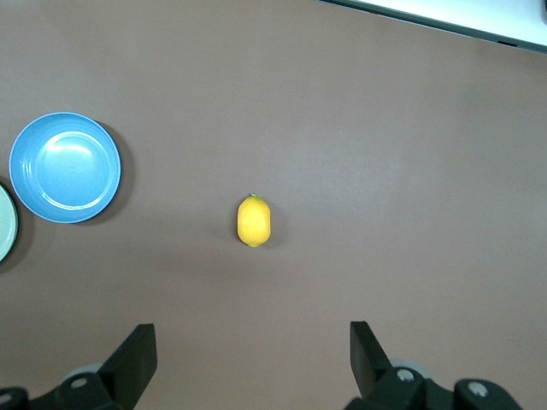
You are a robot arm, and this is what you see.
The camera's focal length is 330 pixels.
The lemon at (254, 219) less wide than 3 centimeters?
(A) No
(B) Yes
A
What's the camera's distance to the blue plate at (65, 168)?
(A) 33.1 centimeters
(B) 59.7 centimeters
B
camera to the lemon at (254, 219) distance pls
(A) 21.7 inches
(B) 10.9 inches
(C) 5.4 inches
A
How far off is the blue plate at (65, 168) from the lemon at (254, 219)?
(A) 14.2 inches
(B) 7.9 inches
A
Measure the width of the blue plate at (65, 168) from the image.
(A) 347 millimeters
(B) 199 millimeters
B
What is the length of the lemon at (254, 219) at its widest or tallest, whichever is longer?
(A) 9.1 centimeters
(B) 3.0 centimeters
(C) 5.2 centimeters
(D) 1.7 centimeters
A
